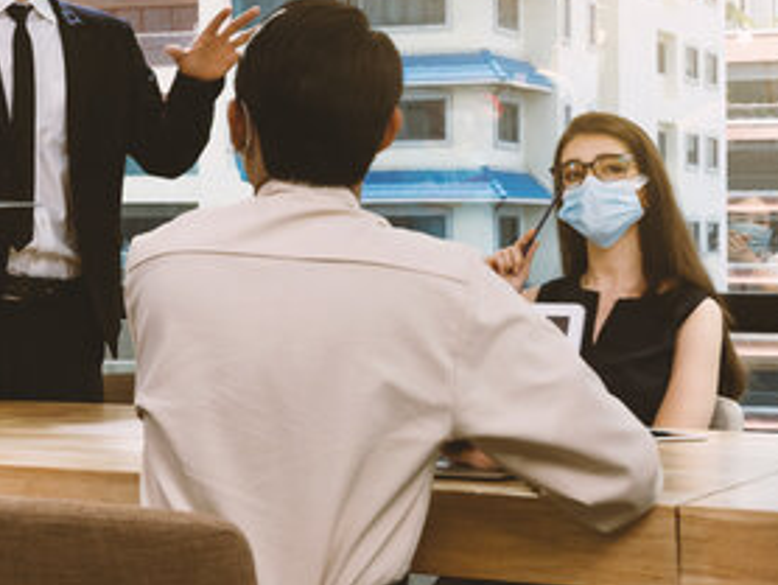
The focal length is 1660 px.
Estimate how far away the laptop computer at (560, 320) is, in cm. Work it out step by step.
Edge pixels: (536, 303), (581, 347)
True size ≈ 8.8 cm
Apparent size = √((581 - 536)² + (347 - 303)²) = 63 px
Depth = focal length · true size / apparent size = 1660 · 8.8 / 63 = 231.9 cm
